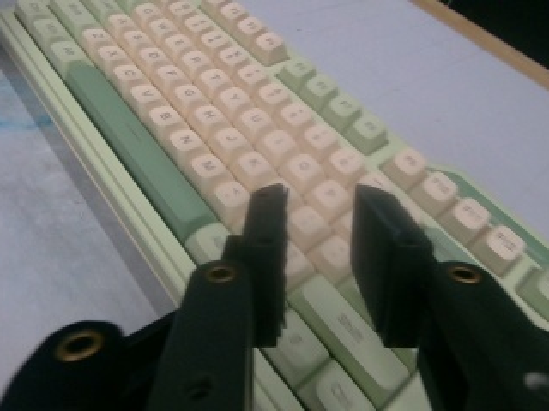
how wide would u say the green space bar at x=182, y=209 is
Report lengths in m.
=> approx. 0.017 m
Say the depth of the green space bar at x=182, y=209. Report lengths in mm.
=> approx. 153 mm
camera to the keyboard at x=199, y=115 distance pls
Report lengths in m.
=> approx. 0.186 m
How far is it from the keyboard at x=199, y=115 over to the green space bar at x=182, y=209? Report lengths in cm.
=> approx. 5.7 cm
